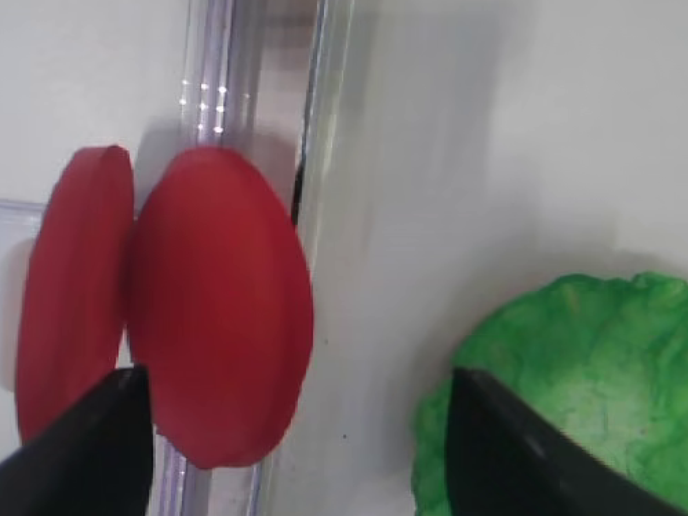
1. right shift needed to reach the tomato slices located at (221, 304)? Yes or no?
no
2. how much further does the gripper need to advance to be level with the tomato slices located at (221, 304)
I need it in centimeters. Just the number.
3.3
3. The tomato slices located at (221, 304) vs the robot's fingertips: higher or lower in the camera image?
higher
